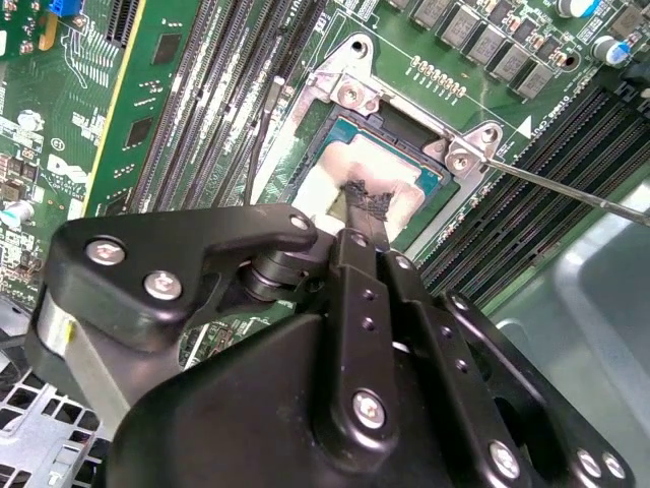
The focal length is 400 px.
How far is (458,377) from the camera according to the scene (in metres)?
0.080

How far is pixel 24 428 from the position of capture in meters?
0.222

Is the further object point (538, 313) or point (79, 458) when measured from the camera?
point (79, 458)

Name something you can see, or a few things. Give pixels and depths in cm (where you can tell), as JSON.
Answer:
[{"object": "cpu", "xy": [410, 190], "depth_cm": 15.0}, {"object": "thin wire locking lever", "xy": [568, 192]}]

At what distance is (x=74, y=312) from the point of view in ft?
0.222

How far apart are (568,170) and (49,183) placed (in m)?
0.206

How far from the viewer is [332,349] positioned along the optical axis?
0.073 m

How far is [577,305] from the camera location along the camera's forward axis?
15.8cm

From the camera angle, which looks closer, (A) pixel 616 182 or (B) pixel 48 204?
(A) pixel 616 182

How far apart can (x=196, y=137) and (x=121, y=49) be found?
1.45 inches

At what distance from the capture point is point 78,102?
0.145 m

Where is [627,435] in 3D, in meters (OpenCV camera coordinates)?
(0.093, 0.059, 0.122)

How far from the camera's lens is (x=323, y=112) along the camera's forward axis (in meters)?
0.142

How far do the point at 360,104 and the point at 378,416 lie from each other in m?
0.104

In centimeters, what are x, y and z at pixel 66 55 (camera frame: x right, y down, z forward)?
(-8.8, -6.4, 13.6)

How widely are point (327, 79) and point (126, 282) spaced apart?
0.322ft

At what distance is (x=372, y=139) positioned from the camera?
0.143 meters

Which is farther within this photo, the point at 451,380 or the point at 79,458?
the point at 79,458
